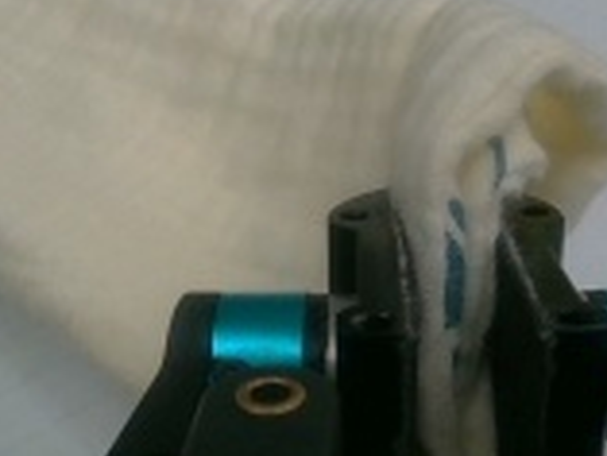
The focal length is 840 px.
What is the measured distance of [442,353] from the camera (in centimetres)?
8.7

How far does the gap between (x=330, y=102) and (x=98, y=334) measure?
57 millimetres

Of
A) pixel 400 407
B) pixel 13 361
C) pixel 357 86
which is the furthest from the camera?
pixel 13 361

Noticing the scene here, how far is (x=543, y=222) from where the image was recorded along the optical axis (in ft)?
0.300

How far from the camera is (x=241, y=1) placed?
0.154 meters

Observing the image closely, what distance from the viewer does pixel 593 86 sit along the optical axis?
11.2 centimetres

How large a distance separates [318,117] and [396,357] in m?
0.078

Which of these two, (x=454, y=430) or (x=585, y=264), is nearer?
(x=454, y=430)

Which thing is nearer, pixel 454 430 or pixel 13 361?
pixel 454 430

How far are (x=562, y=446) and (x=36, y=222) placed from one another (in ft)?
0.356

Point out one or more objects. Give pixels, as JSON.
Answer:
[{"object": "cloth", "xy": [17, 98]}]

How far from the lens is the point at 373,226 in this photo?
0.310 ft

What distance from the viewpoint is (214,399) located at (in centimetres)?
6.8

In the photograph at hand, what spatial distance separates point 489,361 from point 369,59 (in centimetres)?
6.6

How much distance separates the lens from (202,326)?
83 millimetres

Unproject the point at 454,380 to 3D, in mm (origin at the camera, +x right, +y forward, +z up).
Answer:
(16, 89, -16)

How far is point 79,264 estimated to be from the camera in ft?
0.501

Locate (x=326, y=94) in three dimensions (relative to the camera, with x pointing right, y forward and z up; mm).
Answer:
(4, 146, 23)
